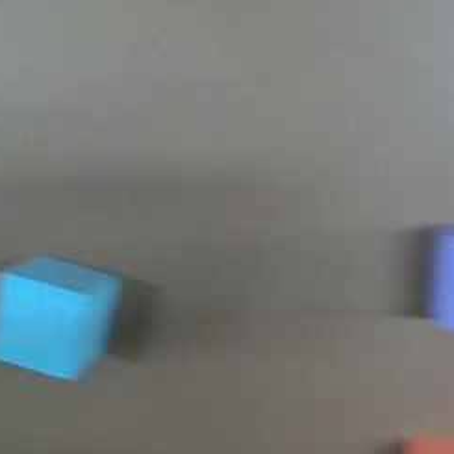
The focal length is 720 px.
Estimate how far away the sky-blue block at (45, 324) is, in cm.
50.5
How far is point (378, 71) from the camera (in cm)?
48.1
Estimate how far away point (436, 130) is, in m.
0.488
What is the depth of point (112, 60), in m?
0.490
